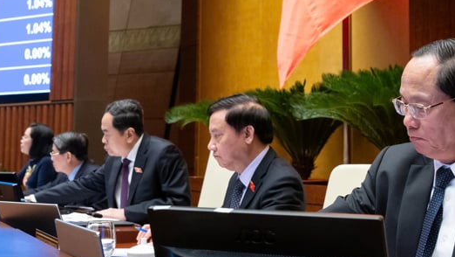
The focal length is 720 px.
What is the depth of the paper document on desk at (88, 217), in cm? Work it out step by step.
Edges: (61, 217), (124, 217)
Physical span: about 26.1 cm
Span in the image = 124 - 61 = 63 px
Distance = focal length * physical span / span in the image = 720 * 26.1 / 63 = 298.3 cm
